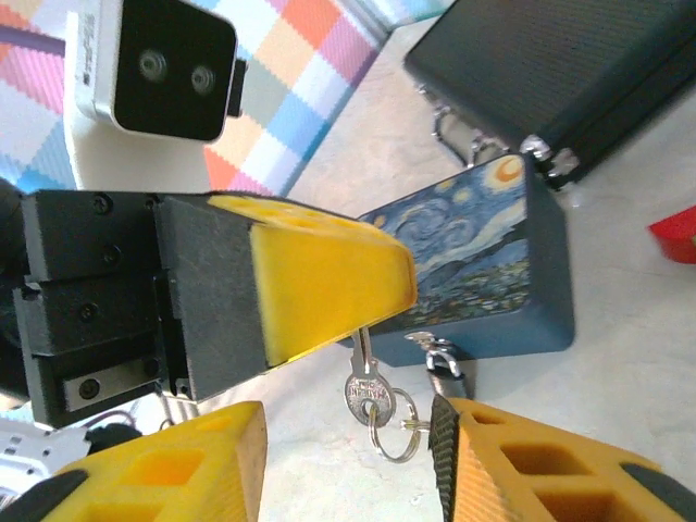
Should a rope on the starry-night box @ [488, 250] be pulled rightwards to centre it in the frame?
no
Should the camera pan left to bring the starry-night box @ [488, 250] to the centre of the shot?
no
